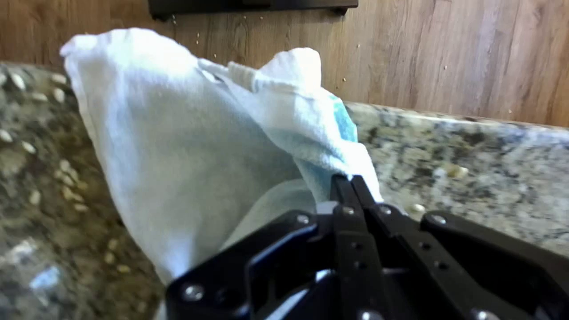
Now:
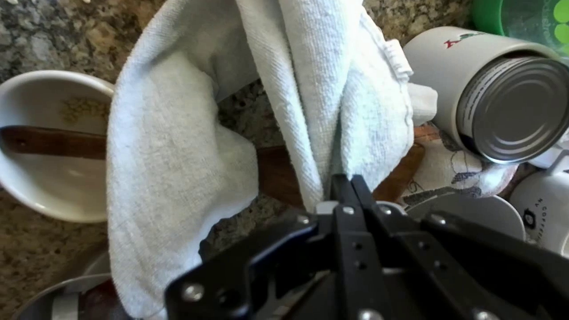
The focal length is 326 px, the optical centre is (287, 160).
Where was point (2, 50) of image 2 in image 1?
out of view
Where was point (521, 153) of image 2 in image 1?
out of view
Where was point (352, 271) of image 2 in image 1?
on the gripper
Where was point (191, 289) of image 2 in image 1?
on the gripper
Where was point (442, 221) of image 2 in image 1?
on the gripper
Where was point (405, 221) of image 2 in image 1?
on the gripper
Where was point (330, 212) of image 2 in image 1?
on the gripper
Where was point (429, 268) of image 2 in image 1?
on the gripper
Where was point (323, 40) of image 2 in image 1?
out of view
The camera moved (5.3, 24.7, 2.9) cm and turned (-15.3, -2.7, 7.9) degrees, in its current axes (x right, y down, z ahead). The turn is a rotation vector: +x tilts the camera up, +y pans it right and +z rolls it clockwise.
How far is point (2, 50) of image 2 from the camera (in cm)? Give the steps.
Match in image 1: out of view, so can't triangulate
Depth by eye ≈ 27.8 cm
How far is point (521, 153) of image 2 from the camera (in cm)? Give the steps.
Match in image 1: out of view, so can't triangulate
Depth by eye ≈ 23.9 cm
